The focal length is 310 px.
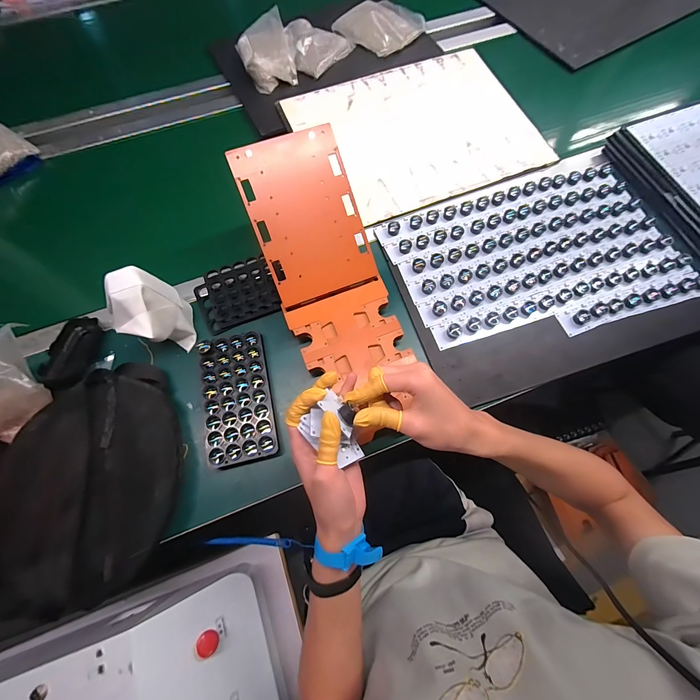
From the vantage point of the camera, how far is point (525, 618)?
0.979 feet

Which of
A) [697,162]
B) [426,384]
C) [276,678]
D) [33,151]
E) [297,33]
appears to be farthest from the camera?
[297,33]

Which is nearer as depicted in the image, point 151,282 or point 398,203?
point 151,282

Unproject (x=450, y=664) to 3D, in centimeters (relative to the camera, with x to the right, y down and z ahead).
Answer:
(8.6, 27.1, 27.1)

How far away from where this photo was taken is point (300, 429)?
0.317 m

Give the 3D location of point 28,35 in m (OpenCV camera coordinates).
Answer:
(-0.822, -0.803, 0.805)

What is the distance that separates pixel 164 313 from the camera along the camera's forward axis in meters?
0.461

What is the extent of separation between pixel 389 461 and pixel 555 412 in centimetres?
70.6

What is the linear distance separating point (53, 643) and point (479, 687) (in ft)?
2.147

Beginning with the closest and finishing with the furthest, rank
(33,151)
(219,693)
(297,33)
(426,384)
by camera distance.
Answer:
(426,384), (219,693), (33,151), (297,33)

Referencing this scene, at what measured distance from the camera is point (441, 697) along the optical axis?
244 millimetres

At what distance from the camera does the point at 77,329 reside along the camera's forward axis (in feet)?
1.674

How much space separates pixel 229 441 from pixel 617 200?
0.812m

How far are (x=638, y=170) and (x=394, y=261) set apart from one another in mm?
515

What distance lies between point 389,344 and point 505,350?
0.198 m

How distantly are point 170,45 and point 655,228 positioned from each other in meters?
1.399

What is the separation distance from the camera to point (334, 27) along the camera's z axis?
755 millimetres

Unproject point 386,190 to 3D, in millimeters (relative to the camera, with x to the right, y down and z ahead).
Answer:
(72, -309, 611)

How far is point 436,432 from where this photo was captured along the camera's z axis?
30.4 cm

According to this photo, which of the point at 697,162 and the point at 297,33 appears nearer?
the point at 697,162

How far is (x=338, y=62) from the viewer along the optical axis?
726 millimetres

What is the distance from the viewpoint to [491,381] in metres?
0.498

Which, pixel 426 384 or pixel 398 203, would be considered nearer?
pixel 426 384
